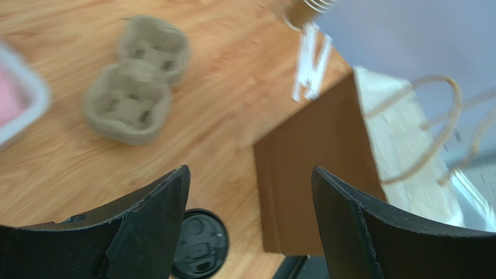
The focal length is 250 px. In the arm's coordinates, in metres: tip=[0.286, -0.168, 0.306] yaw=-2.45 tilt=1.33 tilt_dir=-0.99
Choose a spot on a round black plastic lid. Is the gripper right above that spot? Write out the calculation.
Round black plastic lid: at (200, 256)
Where the gripper would land: (171, 225)
Offset right in the picture ≈ 0.025 m
Offset up in the picture ≈ -0.044 m
Picture right, in the arm's axes = (cos(yaw), sin(yaw)) = (cos(-2.45), sin(-2.45)) = (-0.770, -0.638)
Picture up, in the arm's axes = (-sin(yaw), cos(yaw)) = (0.638, -0.770)
Move = offset right × picture right + offset up × picture up = 0.025 × (-0.770, -0.638) + (-0.044) × (0.638, -0.770) = (-0.047, 0.018) m
New position = tip + move = (0.286, -0.168) + (-0.047, 0.018) = (0.239, -0.150) m
Length of the move = √((-0.047)² + 0.018²) = 0.050 m
Lined up (within 0.02 m)? 0.050 ≥ 0.02, so no
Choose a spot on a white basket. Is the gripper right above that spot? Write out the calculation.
White basket: at (33, 87)
Where the gripper would land: (171, 225)
Offset right in the picture ≈ -0.188 m
Offset up in the picture ≈ 0.127 m
Picture right, in the arm's axes = (cos(yaw), sin(yaw)) = (cos(-2.45), sin(-2.45)) = (-0.770, -0.638)
Picture up, in the arm's axes = (-sin(yaw), cos(yaw)) = (0.638, -0.770)
Move = offset right × picture right + offset up × picture up = -0.188 × (-0.770, -0.638) + 0.127 × (0.638, -0.770) = (0.226, 0.022) m
New position = tip + move = (0.286, -0.168) + (0.226, 0.022) = (0.512, -0.146) m
Length of the move = √(0.226² + 0.022²) = 0.227 m
Lined up (within 0.02 m)? 0.227 ≥ 0.02, so no
